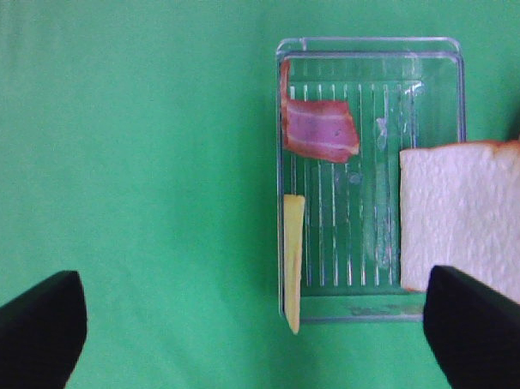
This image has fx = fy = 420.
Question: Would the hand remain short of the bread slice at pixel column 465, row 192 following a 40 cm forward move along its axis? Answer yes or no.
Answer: no

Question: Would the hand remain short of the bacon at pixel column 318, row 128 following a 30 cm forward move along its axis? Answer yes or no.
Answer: no

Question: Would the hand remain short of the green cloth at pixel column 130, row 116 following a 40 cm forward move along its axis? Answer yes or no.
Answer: no

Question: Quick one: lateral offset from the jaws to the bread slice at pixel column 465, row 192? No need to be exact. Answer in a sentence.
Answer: Relative to the jaws, the side-to-side position of the bread slice at pixel column 465, row 192 is 0.13 m to the right.

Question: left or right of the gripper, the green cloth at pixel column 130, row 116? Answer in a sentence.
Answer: With respect to the fingers, the green cloth at pixel column 130, row 116 is located on the left.

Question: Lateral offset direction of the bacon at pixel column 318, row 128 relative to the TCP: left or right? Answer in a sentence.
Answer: Compared with the jaws, the bacon at pixel column 318, row 128 is off to the right.

